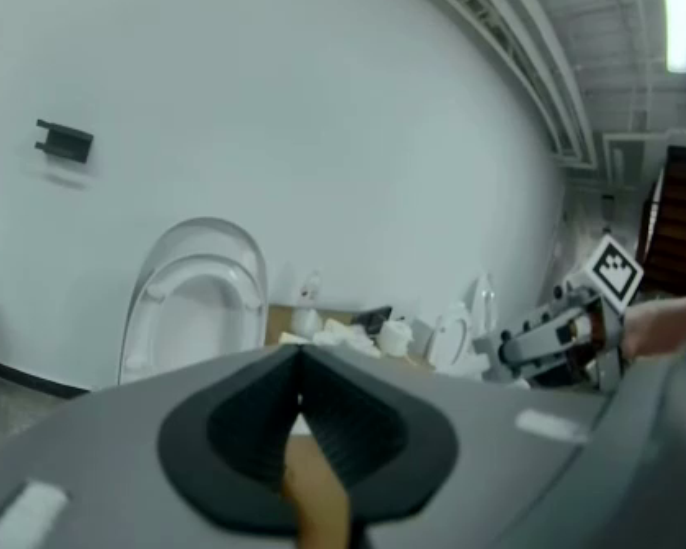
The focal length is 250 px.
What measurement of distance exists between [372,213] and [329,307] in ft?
1.60

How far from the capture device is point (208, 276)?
0.54 metres

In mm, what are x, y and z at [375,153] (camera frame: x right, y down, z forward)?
(169, -557, 1072)

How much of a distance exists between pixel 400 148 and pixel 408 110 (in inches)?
8.57

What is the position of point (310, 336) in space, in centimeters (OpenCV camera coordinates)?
(-10.0, 20.0, 78.8)

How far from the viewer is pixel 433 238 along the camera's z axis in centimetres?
147.5

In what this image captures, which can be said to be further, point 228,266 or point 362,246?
point 362,246

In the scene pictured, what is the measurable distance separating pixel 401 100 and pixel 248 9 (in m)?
0.84

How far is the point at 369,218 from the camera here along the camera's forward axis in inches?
45.69

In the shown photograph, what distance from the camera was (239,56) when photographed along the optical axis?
2.040 ft

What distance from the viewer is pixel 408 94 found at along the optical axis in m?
1.08

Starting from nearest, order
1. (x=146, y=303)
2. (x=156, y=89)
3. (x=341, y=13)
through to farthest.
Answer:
1. (x=146, y=303)
2. (x=156, y=89)
3. (x=341, y=13)

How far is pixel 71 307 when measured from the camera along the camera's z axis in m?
0.57

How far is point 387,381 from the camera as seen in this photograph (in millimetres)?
75

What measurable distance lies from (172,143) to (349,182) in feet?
2.40

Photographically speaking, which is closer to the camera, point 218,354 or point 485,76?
point 218,354

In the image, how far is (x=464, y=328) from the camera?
137.8 centimetres

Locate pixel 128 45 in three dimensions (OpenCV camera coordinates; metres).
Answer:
(-0.686, -0.742, 0.396)

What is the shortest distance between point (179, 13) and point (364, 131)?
90.4 cm

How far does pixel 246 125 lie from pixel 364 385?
930 mm

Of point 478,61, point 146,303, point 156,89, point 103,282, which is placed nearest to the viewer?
point 146,303

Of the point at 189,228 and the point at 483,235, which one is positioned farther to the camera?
the point at 483,235

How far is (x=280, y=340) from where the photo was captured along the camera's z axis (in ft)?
2.43
